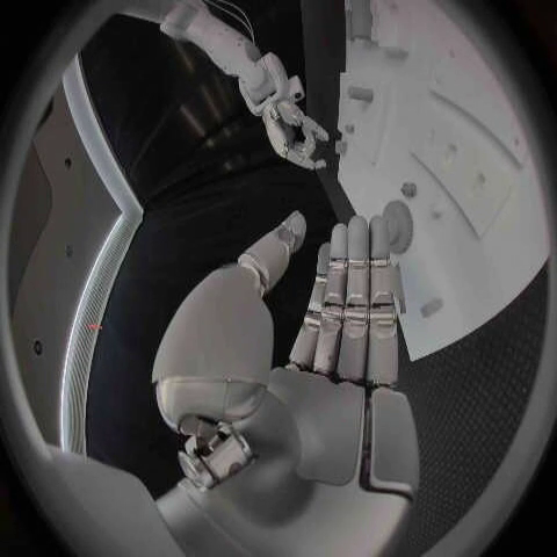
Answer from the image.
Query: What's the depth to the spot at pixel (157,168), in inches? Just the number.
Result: 37.7
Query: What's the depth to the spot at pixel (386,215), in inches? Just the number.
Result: 7.4
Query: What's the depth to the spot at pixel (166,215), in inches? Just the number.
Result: 43.0
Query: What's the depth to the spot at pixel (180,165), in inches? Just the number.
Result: 40.6
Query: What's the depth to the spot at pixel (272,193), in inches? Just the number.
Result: 43.0
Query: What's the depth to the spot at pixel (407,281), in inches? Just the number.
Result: 6.8
